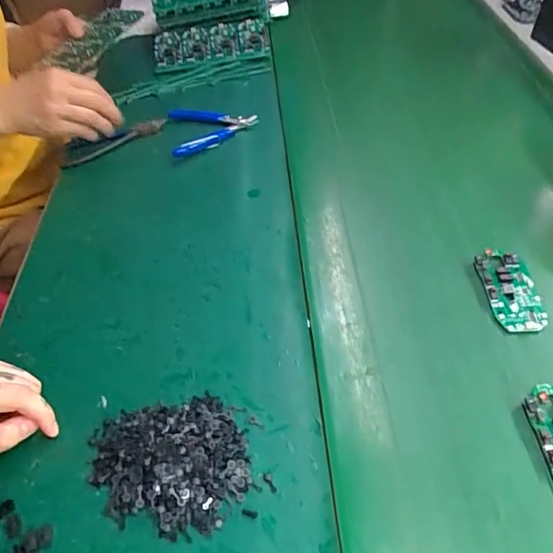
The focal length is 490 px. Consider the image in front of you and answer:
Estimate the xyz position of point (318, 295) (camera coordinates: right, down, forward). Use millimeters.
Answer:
(40, 18, 471)

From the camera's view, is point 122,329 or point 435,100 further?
point 435,100

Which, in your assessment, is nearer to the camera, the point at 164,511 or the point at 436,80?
the point at 164,511

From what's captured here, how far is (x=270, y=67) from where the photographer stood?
30.41 inches

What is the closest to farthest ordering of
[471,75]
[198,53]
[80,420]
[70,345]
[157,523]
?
[157,523], [80,420], [70,345], [198,53], [471,75]

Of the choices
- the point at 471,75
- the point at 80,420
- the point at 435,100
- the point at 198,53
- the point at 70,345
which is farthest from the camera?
the point at 435,100

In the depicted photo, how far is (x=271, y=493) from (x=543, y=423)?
0.690ft

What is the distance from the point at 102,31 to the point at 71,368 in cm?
56.6

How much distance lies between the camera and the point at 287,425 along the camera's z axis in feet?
1.255

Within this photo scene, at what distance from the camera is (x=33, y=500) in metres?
0.360

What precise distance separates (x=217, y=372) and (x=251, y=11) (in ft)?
2.269

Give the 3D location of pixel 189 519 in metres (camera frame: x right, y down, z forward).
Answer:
(-0.060, 0.169, 0.338)

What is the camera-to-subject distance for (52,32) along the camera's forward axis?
770 mm

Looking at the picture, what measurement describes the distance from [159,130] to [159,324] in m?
0.329

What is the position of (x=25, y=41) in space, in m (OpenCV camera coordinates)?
(-0.422, -0.395, 0.815)

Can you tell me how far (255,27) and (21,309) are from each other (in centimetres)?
64.5

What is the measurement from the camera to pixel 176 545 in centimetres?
33.1

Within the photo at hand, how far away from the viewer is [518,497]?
34.5 centimetres

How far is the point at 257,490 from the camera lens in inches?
13.71

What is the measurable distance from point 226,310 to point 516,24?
0.776 m

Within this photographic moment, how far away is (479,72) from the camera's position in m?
1.089

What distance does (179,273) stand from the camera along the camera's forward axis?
50.6 cm
